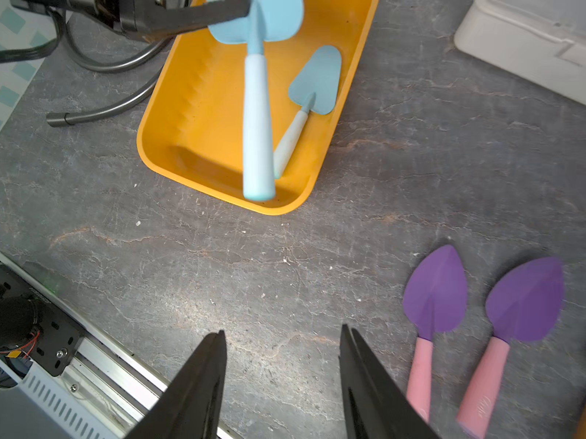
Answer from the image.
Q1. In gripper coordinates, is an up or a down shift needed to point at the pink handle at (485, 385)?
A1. down

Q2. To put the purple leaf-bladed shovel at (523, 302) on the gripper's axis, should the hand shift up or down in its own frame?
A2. down

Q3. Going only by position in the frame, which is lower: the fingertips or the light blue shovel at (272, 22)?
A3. the fingertips

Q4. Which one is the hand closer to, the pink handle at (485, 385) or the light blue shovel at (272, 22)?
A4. light blue shovel

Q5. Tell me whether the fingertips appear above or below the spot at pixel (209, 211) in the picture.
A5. below

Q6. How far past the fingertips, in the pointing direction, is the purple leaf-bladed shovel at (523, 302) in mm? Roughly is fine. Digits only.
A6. 163

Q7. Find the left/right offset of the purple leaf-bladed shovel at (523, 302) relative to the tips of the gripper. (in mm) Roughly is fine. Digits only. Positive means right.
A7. 298

